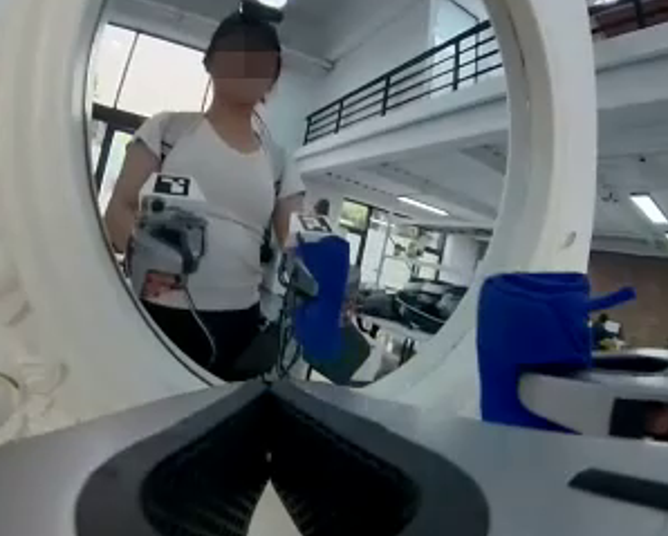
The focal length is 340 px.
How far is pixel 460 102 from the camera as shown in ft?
10.15

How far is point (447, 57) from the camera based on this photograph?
3714 mm

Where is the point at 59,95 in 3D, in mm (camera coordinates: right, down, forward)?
(-145, -90, 128)

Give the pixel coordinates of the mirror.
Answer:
(281, 93)

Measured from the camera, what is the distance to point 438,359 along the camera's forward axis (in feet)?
1.14

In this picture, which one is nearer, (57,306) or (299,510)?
(299,510)

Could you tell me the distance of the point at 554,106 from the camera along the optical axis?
13.66 inches

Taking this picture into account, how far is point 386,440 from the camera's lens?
76 millimetres

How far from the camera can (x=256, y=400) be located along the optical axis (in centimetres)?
10.0

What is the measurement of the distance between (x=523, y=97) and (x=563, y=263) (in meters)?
0.21

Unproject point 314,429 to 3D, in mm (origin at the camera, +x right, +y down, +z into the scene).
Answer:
(-4, 42, 86)

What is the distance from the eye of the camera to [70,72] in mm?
129

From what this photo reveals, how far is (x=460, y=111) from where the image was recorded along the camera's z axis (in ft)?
10.22

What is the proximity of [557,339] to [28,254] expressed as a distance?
0.28m

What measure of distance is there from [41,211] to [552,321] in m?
0.27

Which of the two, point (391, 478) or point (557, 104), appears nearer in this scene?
point (391, 478)

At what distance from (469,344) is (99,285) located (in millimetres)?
335

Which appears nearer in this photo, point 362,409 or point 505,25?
point 362,409

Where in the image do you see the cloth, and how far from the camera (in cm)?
(530,342), 17.0 cm
